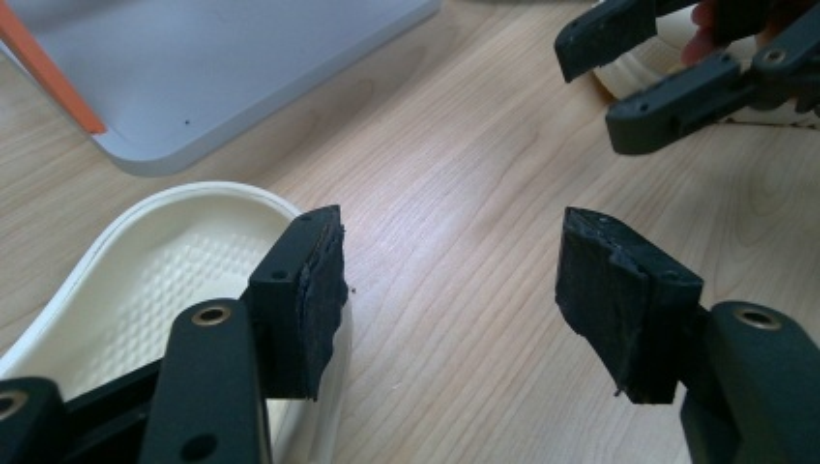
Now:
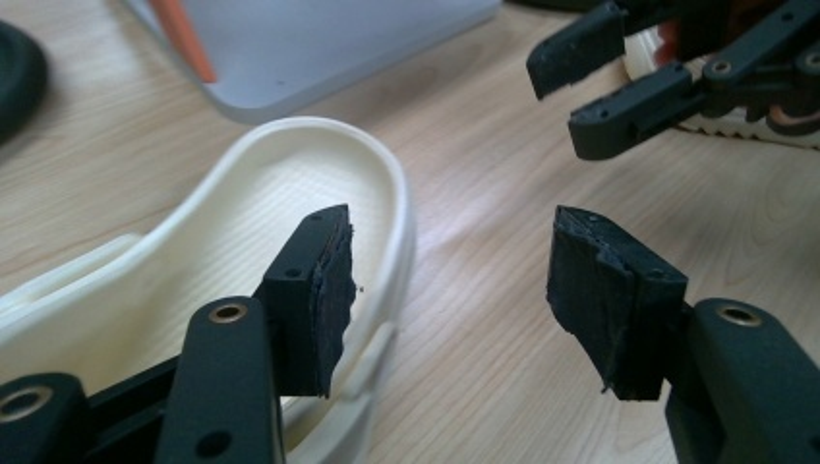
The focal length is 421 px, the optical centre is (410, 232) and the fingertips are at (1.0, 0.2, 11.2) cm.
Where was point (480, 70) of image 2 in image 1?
[426, 76]
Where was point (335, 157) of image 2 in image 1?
[243, 224]
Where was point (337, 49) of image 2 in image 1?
[254, 72]
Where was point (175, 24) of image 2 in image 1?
[31, 62]
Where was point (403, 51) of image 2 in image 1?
[334, 64]
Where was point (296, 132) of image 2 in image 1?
[188, 203]
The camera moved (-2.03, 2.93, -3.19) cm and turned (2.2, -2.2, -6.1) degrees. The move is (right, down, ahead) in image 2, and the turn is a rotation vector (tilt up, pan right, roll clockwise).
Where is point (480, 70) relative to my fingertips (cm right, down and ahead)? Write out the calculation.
Match in image 1: (426, 76)
Lens distortion: small
With the camera's turn undone = (426, 76) rotated by (-2.2, 2.2, 6.1) degrees = (457, 97)
Parallax in y = 97 - 70 = 27 px
Pixels from centre = 97 - 232 = -135 px
Depth = (focal length * move down - pixels from centre * move ahead) / parallax = (421 * 2.93 - (-135) * (-3.19)) / 27 = (1233.53 - 430.65) / 27 = 802.88 / 27 = 29.7 cm
Right of the camera = (x - centre x) * depth / focal length = (480 - 410) * 29.7 / 421 = 4.9 cm
Down from the camera = (y - centre y) * depth / focal length = (70 - 232) * 29.7 / 421 = -11.4 cm
Offset = (right, down, depth) - fingertips = (4.9, -11.4, 29.7) - (1.0, 0.2, 11.2) = (3.9, -11.6, 18.5) cm
Would the fingertips close on that exact spot? no
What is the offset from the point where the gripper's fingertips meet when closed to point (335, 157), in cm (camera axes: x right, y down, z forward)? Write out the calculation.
Match in image 1: (243, 224)
Lens distortion: small
With the camera's turn undone = (243, 224) rotated by (-2.2, 2.2, 6.1) degrees = (262, 224)
Parallax in x = 262 - 335 = -73 px
Pixels from centre = 262 - 410 = -148 px
Depth = (focal length * move right - pixels from centre * move ahead) / parallax = (421 * (-2.03) - (-148) * (-3.19)) / (-73) = (-854.63 - 472.12) / (-73) = -1326.75 / (-73) = 18.2 cm
Right of the camera = (x - centre x) * depth / focal length = (335 - 410) * 18.2 / 421 = -3.2 cm
Down from the camera = (y - centre y) * depth / focal length = (157 - 232) * 18.2 / 421 = -3.2 cm
Offset = (right, down, depth) - fingertips = (-3.2, -3.2, 18.2) - (1.0, 0.2, 11.2) = (-4.2, -3.4, 7.0) cm
Would the fingertips close on that exact spot? no
